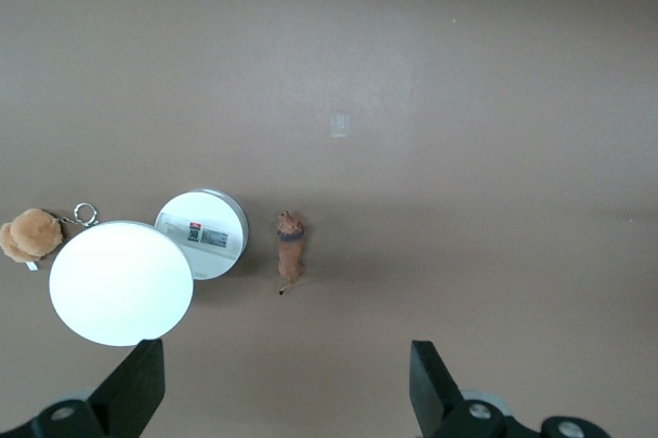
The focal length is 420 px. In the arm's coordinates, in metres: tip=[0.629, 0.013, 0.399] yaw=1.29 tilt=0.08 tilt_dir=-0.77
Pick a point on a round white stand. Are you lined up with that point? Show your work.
Round white stand: pixel (120, 278)
Where the gripper would land: (319, 189)
Gap right in the image ≈ -0.167 m
Gap up in the image ≈ -0.042 m
Image right, in the arm's axes = (cos(yaw), sin(yaw)) = (cos(1.29), sin(1.29)) = (0.277, 0.961)
Image up, in the arm's axes = (-sin(yaw), cos(yaw)) = (-0.961, 0.277)
Move = gap right * image right + gap up * image up = -0.167 * (0.277, 0.961) + (-0.042) * (-0.961, 0.277) = (-0.006, -0.172) m
Goal = tip + move = (0.629, 0.013) + (-0.006, -0.172) = (0.623, -0.159) m
Length of the move = sqrt((-0.006)^2 + (-0.172)^2) = 0.172 m
Lined up (within 0.02 m)? 0.172 >= 0.02, so no
